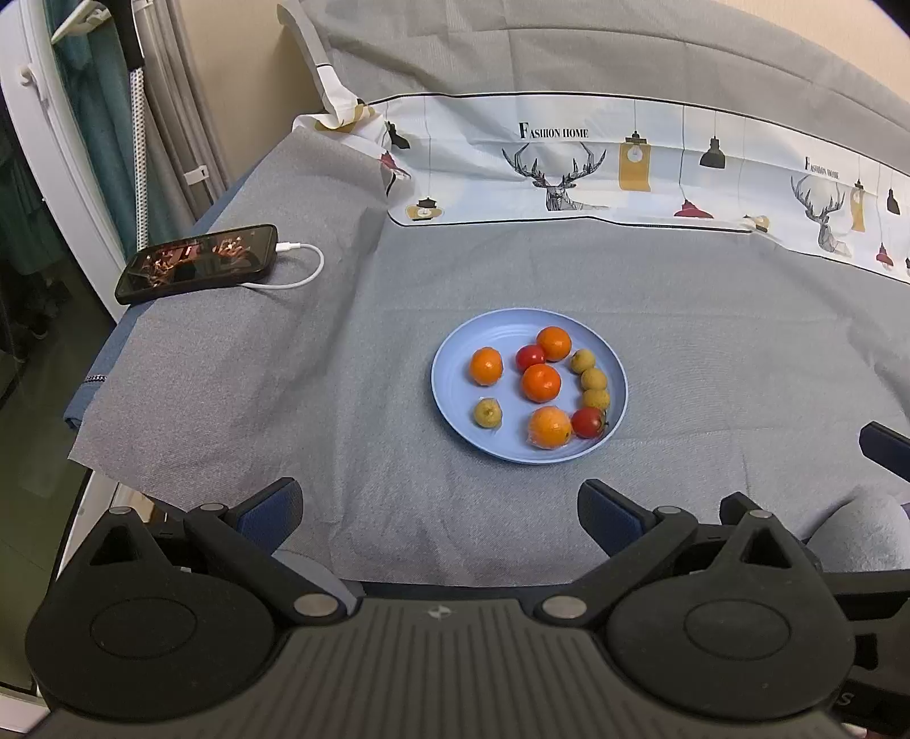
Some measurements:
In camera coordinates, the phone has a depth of 319 mm.
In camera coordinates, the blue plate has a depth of 414 mm.
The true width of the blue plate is 195 mm.
